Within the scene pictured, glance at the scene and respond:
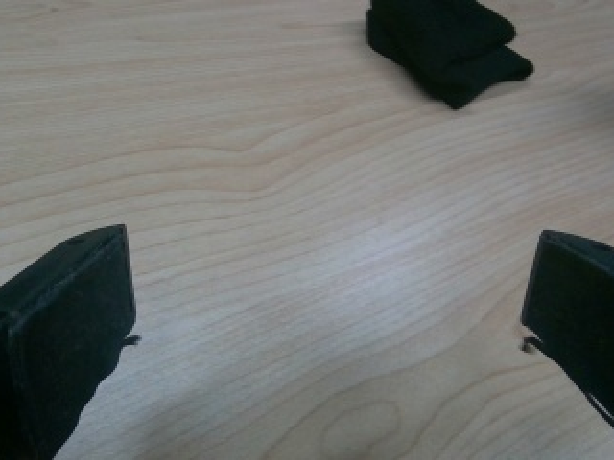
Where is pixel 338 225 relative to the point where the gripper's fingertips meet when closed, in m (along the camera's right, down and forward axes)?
(0.007, -0.009, 0.049)

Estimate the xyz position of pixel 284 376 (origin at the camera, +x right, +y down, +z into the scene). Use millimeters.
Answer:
(-7, 43, 121)

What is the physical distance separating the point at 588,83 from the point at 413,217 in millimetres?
195

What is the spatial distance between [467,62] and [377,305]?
6.63 inches

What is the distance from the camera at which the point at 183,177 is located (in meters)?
0.167

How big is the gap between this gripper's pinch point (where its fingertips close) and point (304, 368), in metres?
0.036

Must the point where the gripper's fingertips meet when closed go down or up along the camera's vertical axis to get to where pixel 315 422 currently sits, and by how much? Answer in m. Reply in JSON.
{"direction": "down", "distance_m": 0.045}

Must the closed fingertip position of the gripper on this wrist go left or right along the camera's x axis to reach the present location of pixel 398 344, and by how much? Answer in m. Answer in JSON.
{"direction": "right", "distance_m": 0.024}

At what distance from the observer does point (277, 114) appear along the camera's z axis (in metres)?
0.205

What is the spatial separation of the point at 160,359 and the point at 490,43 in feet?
0.820

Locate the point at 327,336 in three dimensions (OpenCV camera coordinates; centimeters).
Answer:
(0.6, 3.4, 13.2)

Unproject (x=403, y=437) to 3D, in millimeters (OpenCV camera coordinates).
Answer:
(27, 57, 115)

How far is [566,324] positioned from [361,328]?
63mm

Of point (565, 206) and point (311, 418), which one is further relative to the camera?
point (565, 206)

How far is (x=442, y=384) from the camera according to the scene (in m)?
0.127

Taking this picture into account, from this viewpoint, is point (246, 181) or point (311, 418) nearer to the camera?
point (311, 418)

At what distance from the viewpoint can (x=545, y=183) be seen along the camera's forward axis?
199mm

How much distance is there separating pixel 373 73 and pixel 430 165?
0.265 ft

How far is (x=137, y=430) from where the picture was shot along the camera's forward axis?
10.6cm

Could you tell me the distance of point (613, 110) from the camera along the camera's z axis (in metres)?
0.257

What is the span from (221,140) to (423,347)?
0.393 ft

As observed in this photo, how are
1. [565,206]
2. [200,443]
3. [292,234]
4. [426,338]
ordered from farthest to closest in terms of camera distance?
1. [565,206]
2. [292,234]
3. [426,338]
4. [200,443]

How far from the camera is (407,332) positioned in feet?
0.449

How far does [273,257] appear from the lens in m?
0.148

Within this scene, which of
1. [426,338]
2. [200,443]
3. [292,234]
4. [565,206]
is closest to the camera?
[200,443]

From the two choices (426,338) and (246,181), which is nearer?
(426,338)

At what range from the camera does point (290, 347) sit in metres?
0.127
